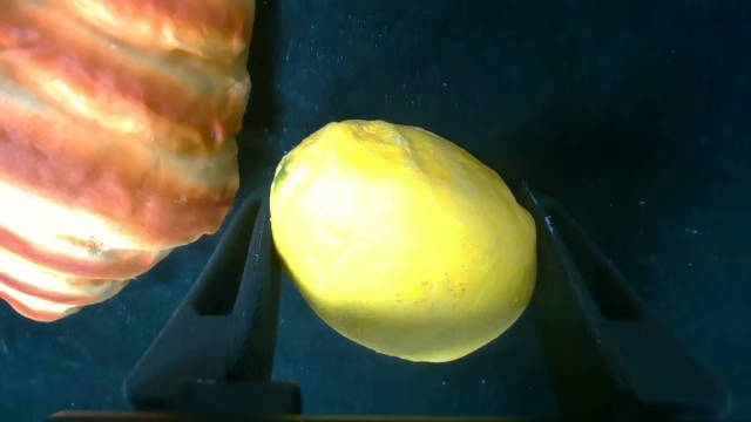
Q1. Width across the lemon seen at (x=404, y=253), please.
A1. The lemon seen at (x=404, y=253) measures 5.9 cm across.

